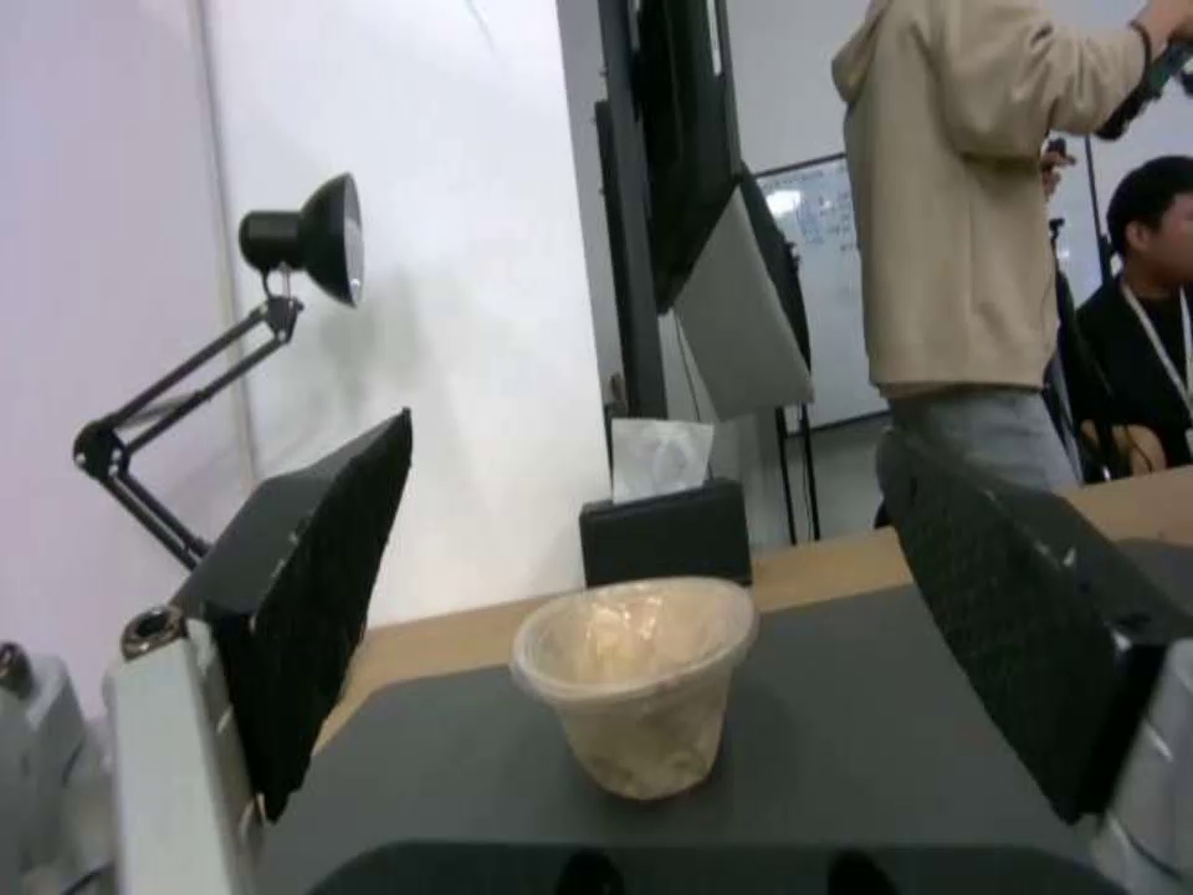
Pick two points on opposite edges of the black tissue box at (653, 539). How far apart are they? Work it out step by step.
True size ≈ 19.4 cm
Edges: (582, 546), (747, 530)
Size in the image = √((747 − 582)² + (546 − 530)²) = 166 px
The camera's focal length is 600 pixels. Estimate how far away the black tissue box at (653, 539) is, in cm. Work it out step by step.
Distance = focal length × true size ÷ size in the image = 600 × 19.4 ÷ 166 = 70.1 cm
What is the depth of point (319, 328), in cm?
92.2
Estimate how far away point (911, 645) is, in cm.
45.9
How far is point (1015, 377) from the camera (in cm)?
115.3
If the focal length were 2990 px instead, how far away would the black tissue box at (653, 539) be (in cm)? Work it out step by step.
Distance = focal length × true size ÷ size in the image = 2990 × 19.4 ÷ 166 = 349.4 cm
